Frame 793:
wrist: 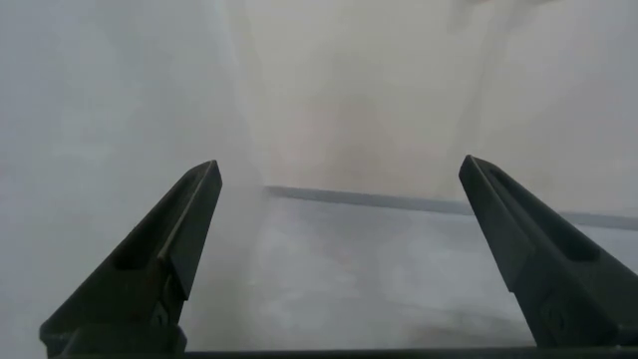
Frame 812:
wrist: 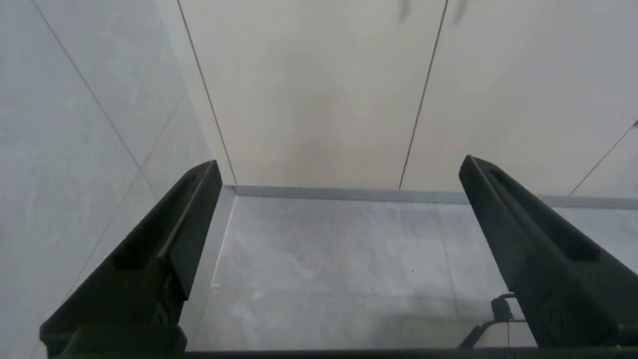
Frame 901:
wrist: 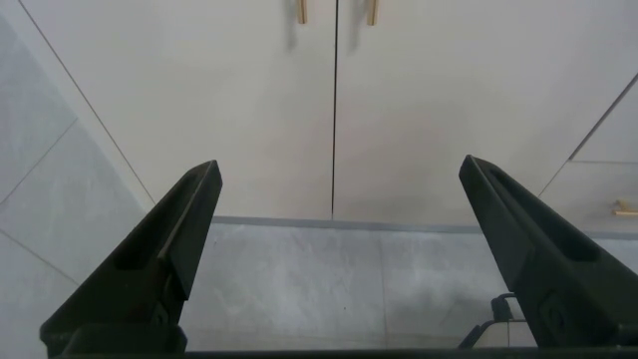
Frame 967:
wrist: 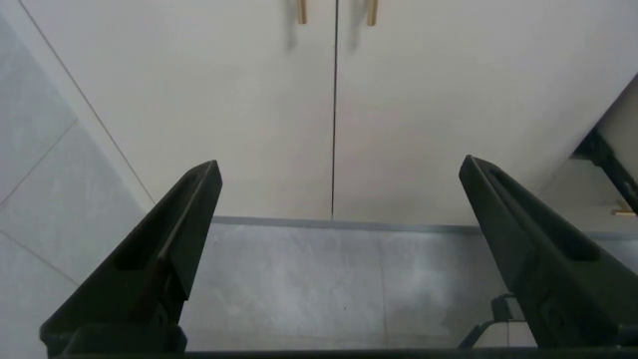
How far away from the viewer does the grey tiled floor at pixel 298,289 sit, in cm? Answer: 71.4
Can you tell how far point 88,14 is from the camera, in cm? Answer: 39.3
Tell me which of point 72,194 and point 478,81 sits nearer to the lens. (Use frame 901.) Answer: point 478,81
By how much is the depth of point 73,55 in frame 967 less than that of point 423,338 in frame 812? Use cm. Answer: 21.7
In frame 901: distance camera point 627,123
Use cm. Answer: 48.6
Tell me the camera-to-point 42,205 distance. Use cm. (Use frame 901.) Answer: 47.0
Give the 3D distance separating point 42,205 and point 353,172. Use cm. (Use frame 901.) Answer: 48.5
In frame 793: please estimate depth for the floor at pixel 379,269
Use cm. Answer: 75.9
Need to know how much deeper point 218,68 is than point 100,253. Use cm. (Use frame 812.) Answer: 16.2
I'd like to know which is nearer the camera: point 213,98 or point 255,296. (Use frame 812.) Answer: point 213,98
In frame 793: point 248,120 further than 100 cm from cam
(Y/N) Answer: N.
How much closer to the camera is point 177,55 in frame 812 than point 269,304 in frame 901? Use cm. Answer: 16.8
